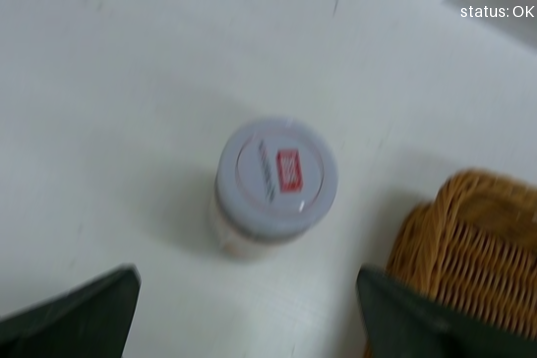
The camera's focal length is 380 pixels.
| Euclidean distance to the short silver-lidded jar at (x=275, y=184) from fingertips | 58 mm |
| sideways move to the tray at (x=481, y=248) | Right 181 mm |
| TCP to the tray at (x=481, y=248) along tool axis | 100 mm |
